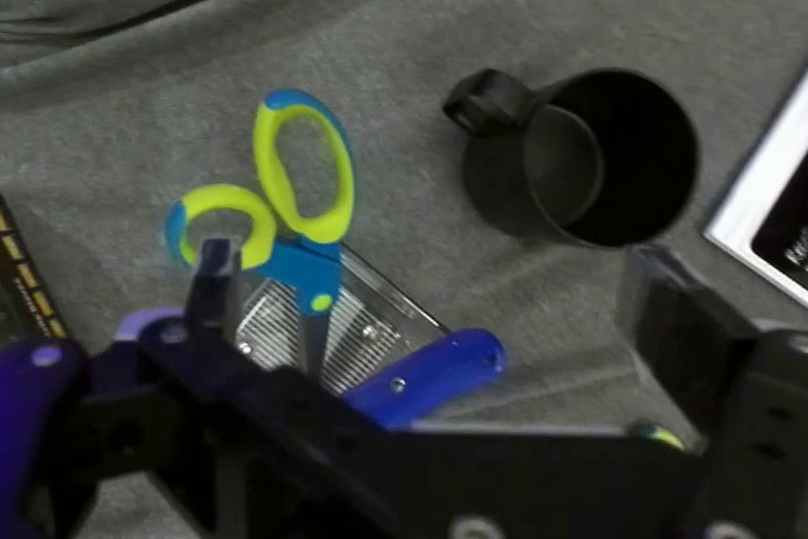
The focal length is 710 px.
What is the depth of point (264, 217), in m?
0.295
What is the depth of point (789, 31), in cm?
43.5
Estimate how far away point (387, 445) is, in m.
0.084
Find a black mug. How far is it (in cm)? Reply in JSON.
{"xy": [582, 146], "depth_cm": 39.3}
